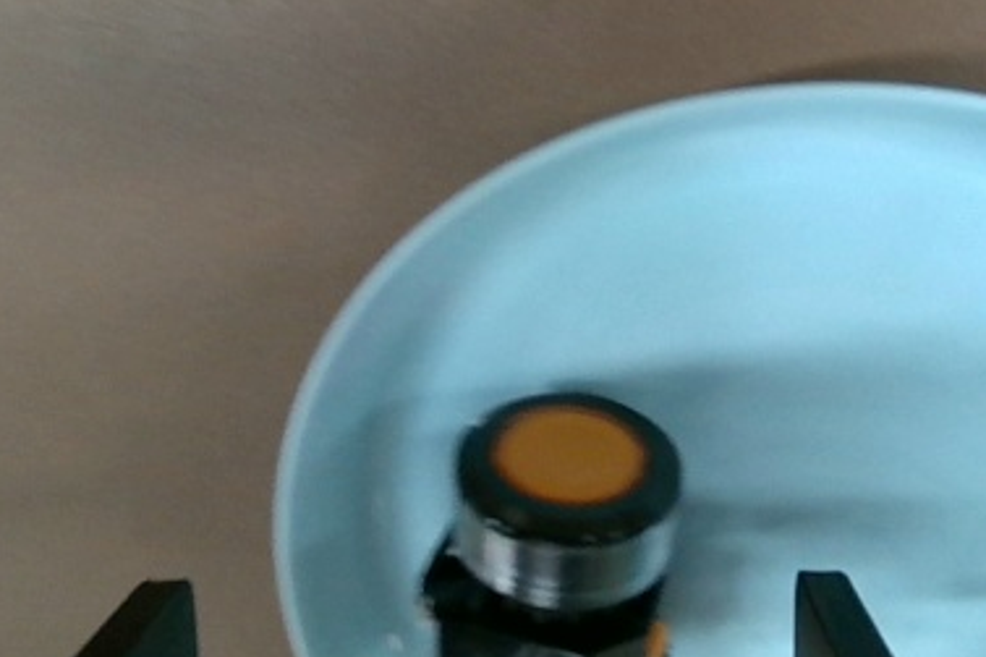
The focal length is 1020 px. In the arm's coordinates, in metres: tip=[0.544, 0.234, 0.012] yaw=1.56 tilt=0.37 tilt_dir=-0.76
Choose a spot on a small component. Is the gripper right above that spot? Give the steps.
Small component: pixel (545, 577)
Going straight down, the gripper lands at: (504, 598)
Offset right in the picture ≈ 0.011 m
Offset up in the picture ≈ 0.015 m
Picture right, in the arm's axes = (cos(yaw), sin(yaw)) = (cos(1.56), sin(1.56)) = (0.011, 1.000)
Picture up, in the arm's axes = (-sin(yaw), cos(yaw)) = (-1.000, 0.011)
Move = offset right × picture right + offset up × picture up = 0.011 × (0.011, 1.000) + 0.015 × (-1.000, 0.011) = (-0.015, 0.011) m
Goal = tip + move = (0.544, 0.234) + (-0.015, 0.011) = (0.529, 0.245) m
Length of the move = √((-0.015)² + 0.011²) = 0.019 m
Lined up (within 0.02 m)? 0.019 < 0.02, so yes
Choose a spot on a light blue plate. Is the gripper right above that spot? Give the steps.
Light blue plate: pixel (911, 315)
Going straight down, the gripper lands at: (504, 598)
Offset right in the picture ≈ 0.059 m
Offset up in the picture ≈ 0.048 m
Picture right, in the arm's axes = (cos(yaw), sin(yaw)) = (cos(1.56), sin(1.56)) = (0.011, 1.000)
Picture up, in the arm's axes = (-sin(yaw), cos(yaw)) = (-1.000, 0.011)
Move = offset right × picture right + offset up × picture up = 0.059 × (0.011, 1.000) + 0.048 × (-1.000, 0.011) = (-0.047, 0.060) m
Goal = tip + move = (0.544, 0.234) + (-0.047, 0.060) = (0.497, 0.294) m
Length of the move = √((-0.047)² + 0.060²) = 0.076 m
Lined up (within 0.02 m)? 0.076 ≥ 0.02, so no
